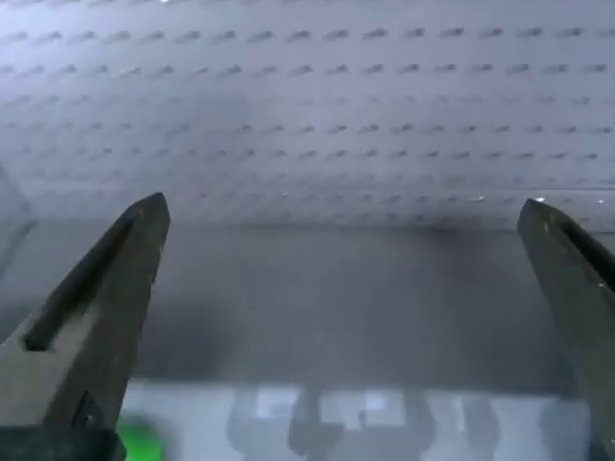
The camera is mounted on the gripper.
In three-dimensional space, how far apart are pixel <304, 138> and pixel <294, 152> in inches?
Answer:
0.6 inches
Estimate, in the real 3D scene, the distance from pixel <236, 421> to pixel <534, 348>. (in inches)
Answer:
9.1 inches
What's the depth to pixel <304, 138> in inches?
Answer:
15.8 inches
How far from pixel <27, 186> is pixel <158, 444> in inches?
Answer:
12.2 inches
